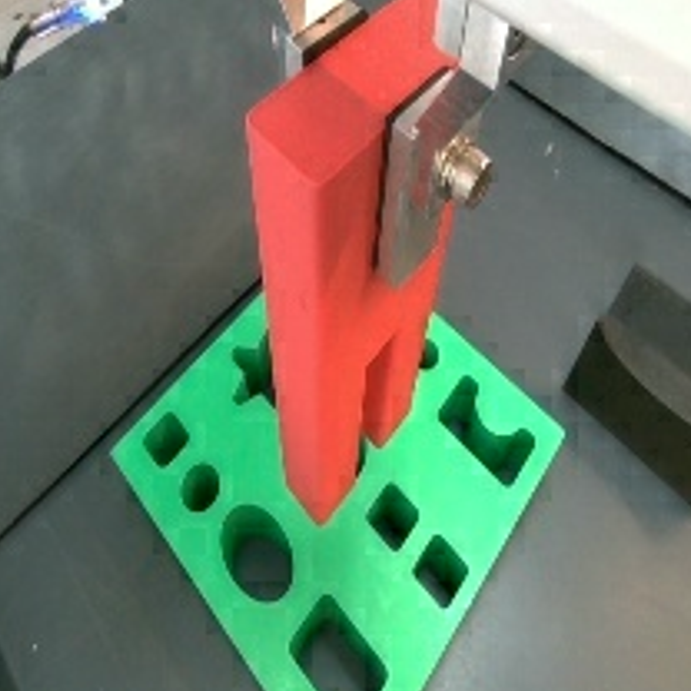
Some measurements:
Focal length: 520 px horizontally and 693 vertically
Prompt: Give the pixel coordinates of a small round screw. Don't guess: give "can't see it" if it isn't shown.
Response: (463, 174)

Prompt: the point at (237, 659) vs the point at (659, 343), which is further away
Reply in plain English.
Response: The farther one is the point at (659, 343).

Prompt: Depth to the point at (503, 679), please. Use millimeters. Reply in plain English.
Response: That's 353 millimetres.

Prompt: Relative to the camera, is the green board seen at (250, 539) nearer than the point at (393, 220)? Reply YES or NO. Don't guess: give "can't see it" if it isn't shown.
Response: NO

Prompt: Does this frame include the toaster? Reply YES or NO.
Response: NO

